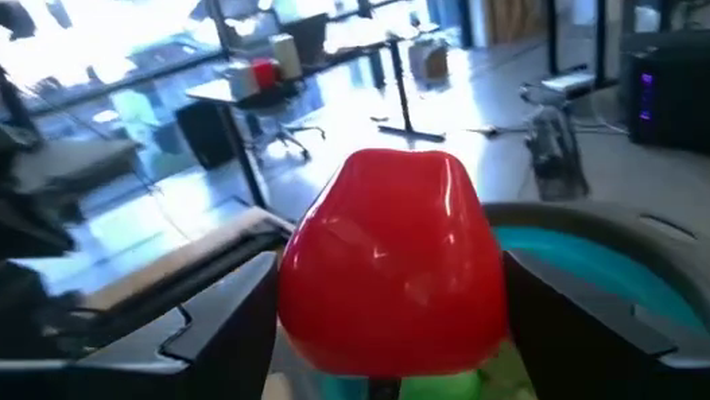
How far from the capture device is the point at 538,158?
5.821 ft

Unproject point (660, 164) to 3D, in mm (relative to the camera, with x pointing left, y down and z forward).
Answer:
(-1577, -181, 2227)

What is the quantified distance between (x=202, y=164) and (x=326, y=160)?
3.162 ft

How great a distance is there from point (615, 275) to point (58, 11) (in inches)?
144.59

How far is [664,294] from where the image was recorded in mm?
216

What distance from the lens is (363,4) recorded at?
4.119 meters

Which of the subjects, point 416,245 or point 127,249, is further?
point 127,249

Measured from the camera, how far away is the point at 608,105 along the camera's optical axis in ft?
9.875

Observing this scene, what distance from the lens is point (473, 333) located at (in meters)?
0.094

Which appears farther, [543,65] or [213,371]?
[543,65]

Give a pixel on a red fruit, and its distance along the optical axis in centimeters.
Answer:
[391, 261], 9.6 centimeters

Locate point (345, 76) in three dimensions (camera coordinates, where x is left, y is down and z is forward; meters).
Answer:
(0.092, -1.223, 4.288)

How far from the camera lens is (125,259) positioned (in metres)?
2.626

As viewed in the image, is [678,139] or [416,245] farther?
[678,139]

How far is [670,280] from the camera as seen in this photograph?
21.3 centimetres

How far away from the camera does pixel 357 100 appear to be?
4473 mm

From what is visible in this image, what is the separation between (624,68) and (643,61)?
0.152m

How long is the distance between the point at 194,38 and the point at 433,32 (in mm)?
2584
